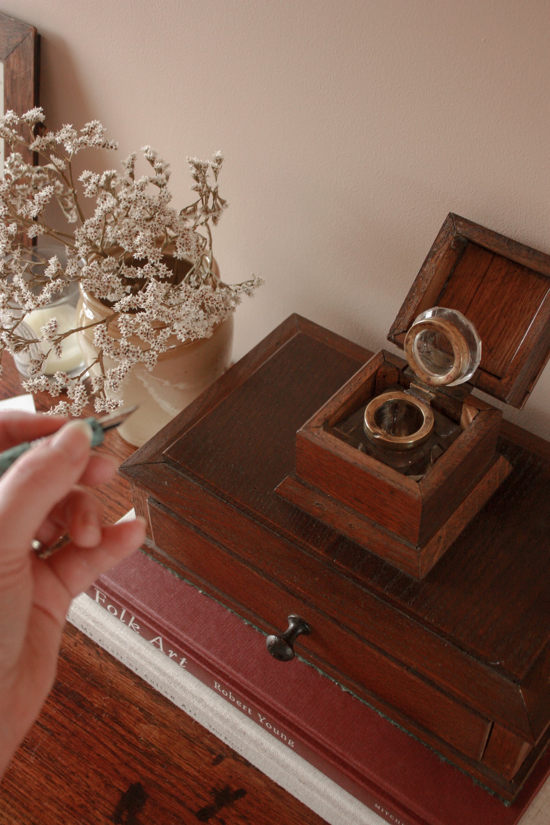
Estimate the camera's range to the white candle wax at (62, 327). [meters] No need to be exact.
0.81 m
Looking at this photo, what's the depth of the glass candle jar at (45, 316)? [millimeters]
799 mm
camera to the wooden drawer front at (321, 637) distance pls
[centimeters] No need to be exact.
63 cm
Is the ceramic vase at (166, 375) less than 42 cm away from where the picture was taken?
no
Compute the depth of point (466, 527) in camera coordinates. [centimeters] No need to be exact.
63 cm
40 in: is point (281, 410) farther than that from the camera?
no
